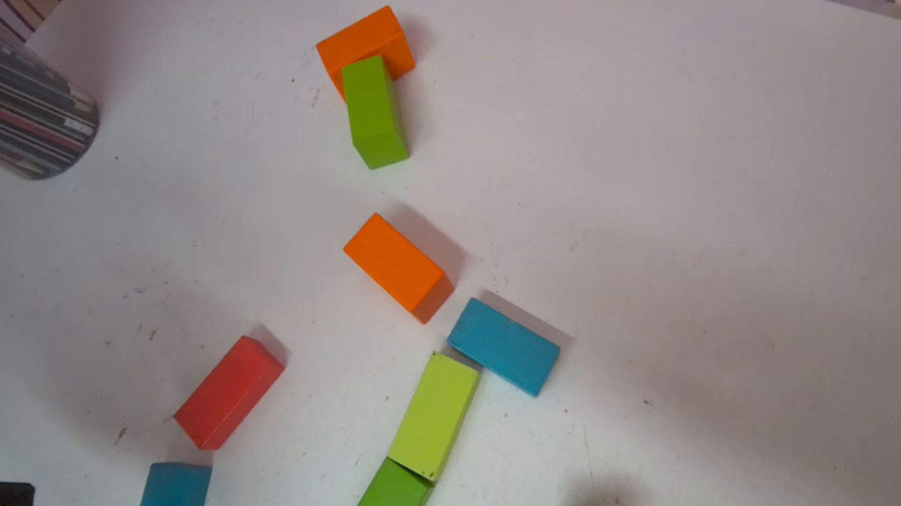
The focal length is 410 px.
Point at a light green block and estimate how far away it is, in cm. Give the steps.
Pixel: (439, 405)
Edges: (408, 406), (460, 426)
Size in pixels = √((460 - 408)² + (426 - 406)²) = 56 px
Actual size ≈ 3.1 cm
Depth = focal length × actual size / size in pixels = 410 × 3.1 / 56 = 22.7 cm
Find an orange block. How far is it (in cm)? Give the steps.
Pixel: (374, 37)
Edges: (329, 75), (404, 35)
Size in pixels = √((404 - 329)² + (75 - 35)²) = 85 px
Actual size ≈ 5.8 cm
Depth = focal length × actual size / size in pixels = 410 × 5.8 / 85 = 28.0 cm
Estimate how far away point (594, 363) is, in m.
0.240
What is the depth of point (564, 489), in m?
0.224
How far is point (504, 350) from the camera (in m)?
0.234
